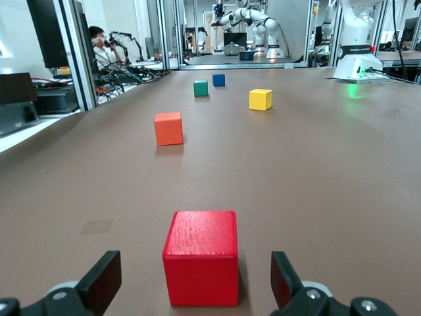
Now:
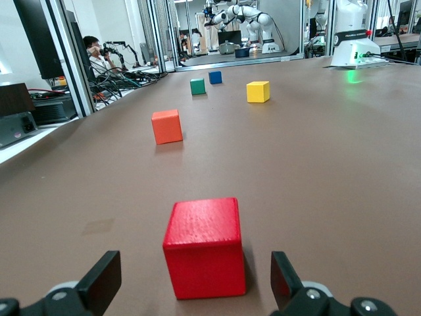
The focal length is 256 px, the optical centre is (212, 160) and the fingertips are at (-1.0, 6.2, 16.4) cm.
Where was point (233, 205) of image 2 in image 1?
[231, 219]
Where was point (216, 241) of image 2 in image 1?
[213, 254]
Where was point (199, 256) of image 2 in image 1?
[196, 267]
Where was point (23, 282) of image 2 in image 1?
[23, 279]
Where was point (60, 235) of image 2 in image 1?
[59, 232]
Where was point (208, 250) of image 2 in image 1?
[205, 262]
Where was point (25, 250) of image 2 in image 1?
[25, 246]
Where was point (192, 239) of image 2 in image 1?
[191, 250]
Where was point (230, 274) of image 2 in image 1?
[224, 286]
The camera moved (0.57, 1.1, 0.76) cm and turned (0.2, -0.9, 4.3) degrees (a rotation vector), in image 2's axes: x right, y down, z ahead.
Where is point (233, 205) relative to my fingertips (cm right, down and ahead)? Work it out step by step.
In image 1: (231, 219)
Lens distortion: small
Corrected for the turn = (231, 219) rotated by (-0.2, 0.9, -4.3) degrees = (239, 218)
Parallax in y = 218 − 205 = 13 px
Pixels from centre = 218 − 160 = 58 px
Depth = (focal length × move down − pixels from centre × move ahead) ÷ parallax = (256 × 1.1 − 58 × 0.76) ÷ 13 = (281.6 − 44.08) ÷ 13 = 237.52 ÷ 13 = 18.3 cm
Right of the camera = (x − centre x) × depth ÷ focal length = (233 − 212) × 18.3 ÷ 256 = 1.5 cm
Down from the camera = (y − centre y) × depth ÷ focal length = (205 − 160) × 18.3 ÷ 256 = 3.2 cm
Offset = (right, down, depth) − fingertips = (1.5, 3.2, 18.3) − (-1.0, 6.2, 16.4) = (2.5, -3.0, 1.9) cm
Between the fingers? no
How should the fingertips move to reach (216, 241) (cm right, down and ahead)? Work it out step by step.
In image 1: (213, 254)
Lens distortion: small
Corrected for the turn = (213, 254) rotated by (-0.2, 0.9, -4.3) degrees = (224, 255)
Parallax in y = 255 − 241 = 14 px
Pixels from centre = 255 − 160 = 95 px
Depth = (focal length × move down − pixels from centre × move ahead) ÷ parallax = (256 × 1.1 − 95 × 0.76) ÷ 14 = (281.6 − 72.2) ÷ 14 = 209.4 ÷ 14 = 15.0 cm
Right of the camera = (x − centre x) × depth ÷ focal length = (216 − 212) × 15.0 ÷ 256 = 0.2 cm
Down from the camera = (y − centre y) × depth ÷ focal length = (241 − 160) × 15.0 ÷ 256 = 4.7 cm
Offset = (right, down, depth) − fingertips = (0.2, 4.7, 15.0) − (-1.0, 6.2, 16.4) = (1.2, -1.5, -1.4) cm
Between the fingers? maybe
